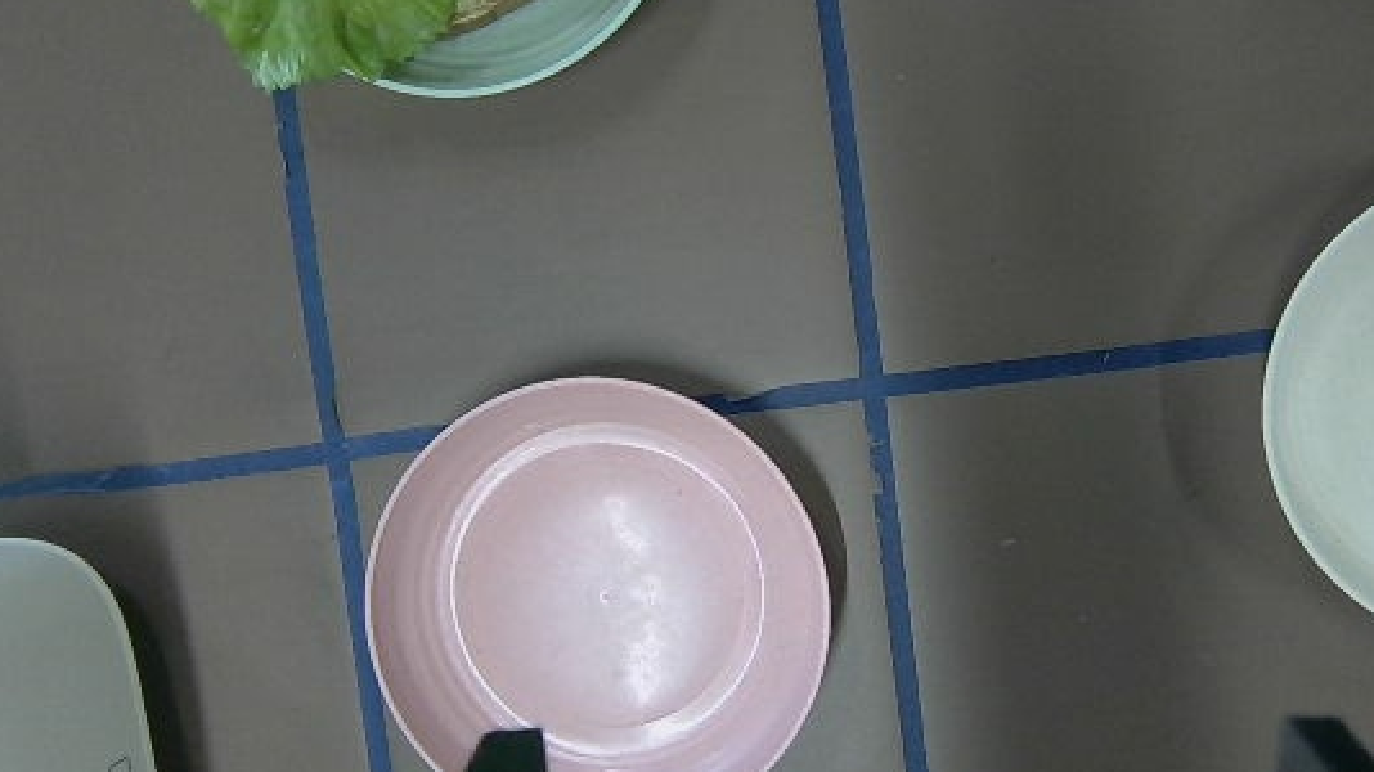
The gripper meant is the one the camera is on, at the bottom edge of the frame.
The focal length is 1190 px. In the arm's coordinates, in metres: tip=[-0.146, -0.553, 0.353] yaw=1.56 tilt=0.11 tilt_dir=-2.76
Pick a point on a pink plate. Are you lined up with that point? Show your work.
Pink plate: pixel (603, 600)
Going straight down, the gripper lands at: (884, 443)
Error right in the image ≈ -0.126 m
Error up in the image ≈ -0.068 m
Image right, in the arm's axes = (cos(yaw), sin(yaw)) = (cos(1.56), sin(1.56)) = (0.011, 1.000)
Image up, in the arm's axes = (-sin(yaw), cos(yaw)) = (-1.000, 0.011)
Move = error right × image right + error up × image up = -0.126 × (0.011, 1.000) + (-0.068) × (-1.000, 0.011) = (0.067, -0.127) m
Goal = tip + move = (-0.146, -0.553) + (0.067, -0.127) = (-0.079, -0.680) m
Distance to move = √(0.067² + (-0.127)²) = 0.144 m
Lined up (within 0.02 m)? 0.144 ≥ 0.02, so no
